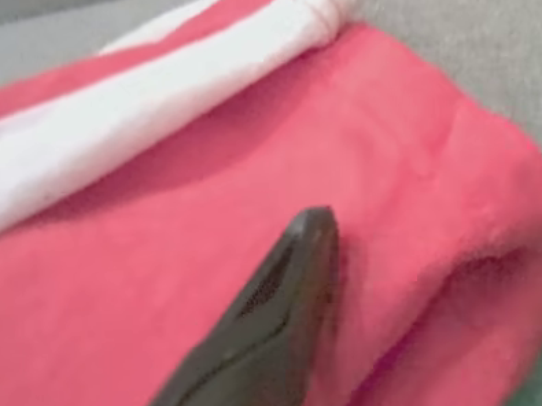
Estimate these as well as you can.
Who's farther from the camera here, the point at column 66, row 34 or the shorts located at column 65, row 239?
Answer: The point at column 66, row 34.
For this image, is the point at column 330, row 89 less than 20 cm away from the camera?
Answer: Yes.
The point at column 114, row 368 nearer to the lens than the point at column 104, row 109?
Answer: Yes.
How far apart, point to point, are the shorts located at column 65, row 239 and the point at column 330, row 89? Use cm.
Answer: About 5.9 cm.
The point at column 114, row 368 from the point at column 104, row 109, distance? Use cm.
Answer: About 5.5 cm.
